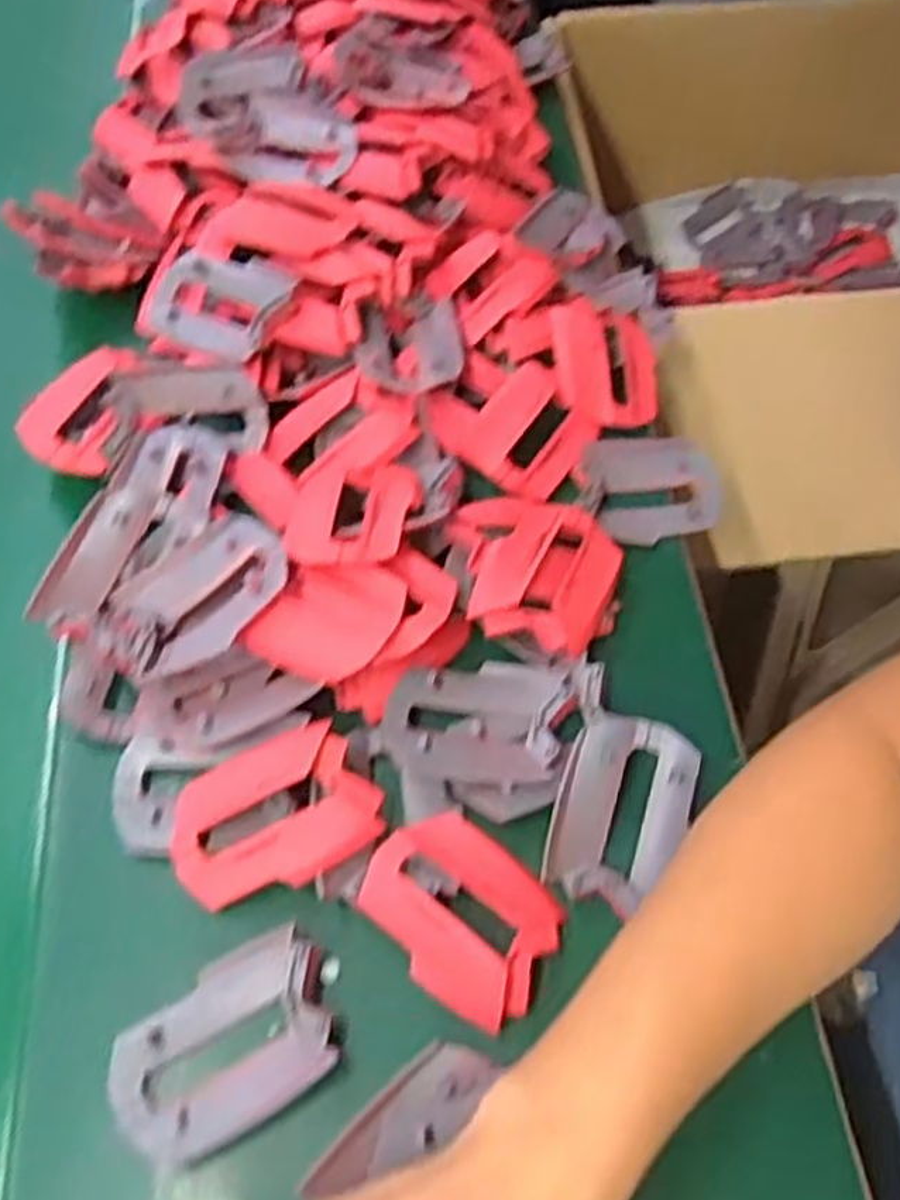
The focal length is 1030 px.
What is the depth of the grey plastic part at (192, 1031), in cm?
38.5
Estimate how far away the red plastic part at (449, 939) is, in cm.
41.1
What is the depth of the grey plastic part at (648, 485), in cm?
55.2
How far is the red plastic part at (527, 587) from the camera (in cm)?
49.6
